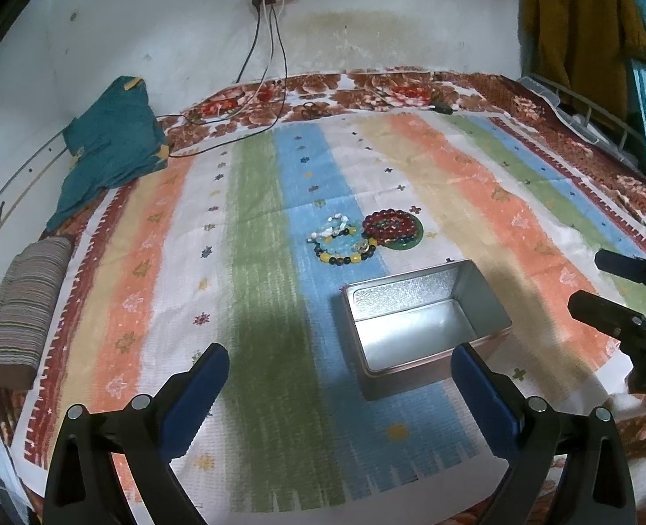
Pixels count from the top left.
Q: Work out how far the point at <245, 119> is from the camera's viewpoint.
A: The distance between the camera and the point at <245, 119> comes out to 0.759m.
Q: Please determine whether the point at <213, 268> is closer to the camera than the point at <285, 204>. Reply YES or NO.
A: YES
Q: distance from camera to the point at <473, 58>?
A: Along the camera's viewing axis, the point at <473, 58> is 0.827m out.
Q: The point at <174, 333> and the point at <209, 82>: which one is nearer to the camera?
A: The nearer to the camera, of the point at <174, 333> and the point at <209, 82>, is the point at <174, 333>.
Q: At what distance from the camera does the point at <436, 54> appear?
A: The distance from the camera to the point at <436, 54> is 0.830m.
Q: Measure the point at <473, 58> to the point at <245, 119>, straight line.
A: Straight-line distance, the point at <473, 58> to the point at <245, 119>: 1.014m.
